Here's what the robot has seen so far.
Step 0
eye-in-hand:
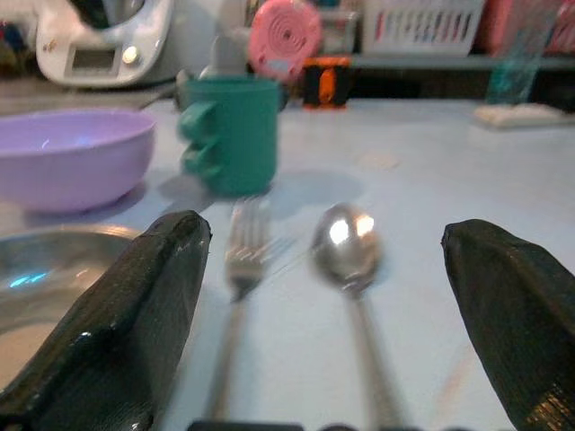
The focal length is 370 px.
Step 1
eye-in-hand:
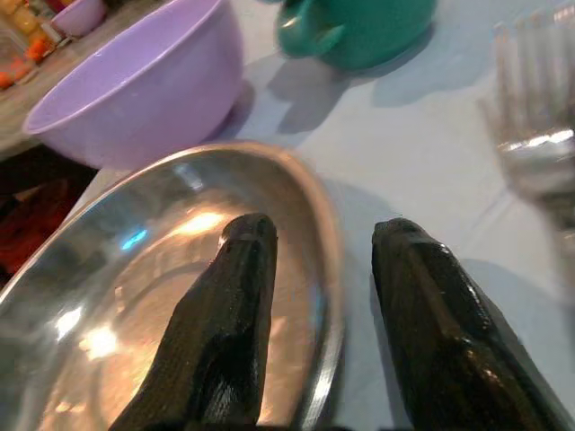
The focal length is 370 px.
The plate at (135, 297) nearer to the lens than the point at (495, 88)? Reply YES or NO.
NO
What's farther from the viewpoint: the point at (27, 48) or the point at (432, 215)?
the point at (27, 48)
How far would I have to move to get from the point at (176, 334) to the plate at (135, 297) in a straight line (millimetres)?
125 mm
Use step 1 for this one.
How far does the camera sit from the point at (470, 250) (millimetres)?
111 mm
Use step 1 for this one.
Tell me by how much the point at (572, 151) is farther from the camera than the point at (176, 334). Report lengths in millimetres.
56 mm
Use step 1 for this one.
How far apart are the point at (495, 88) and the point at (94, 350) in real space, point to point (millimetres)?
210 mm
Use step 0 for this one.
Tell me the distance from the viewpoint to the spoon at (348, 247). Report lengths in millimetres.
219 mm
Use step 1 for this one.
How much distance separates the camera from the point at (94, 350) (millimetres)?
165 mm
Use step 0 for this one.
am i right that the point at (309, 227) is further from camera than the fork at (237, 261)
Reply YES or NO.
YES
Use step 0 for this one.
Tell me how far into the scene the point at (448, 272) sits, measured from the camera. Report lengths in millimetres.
99 mm
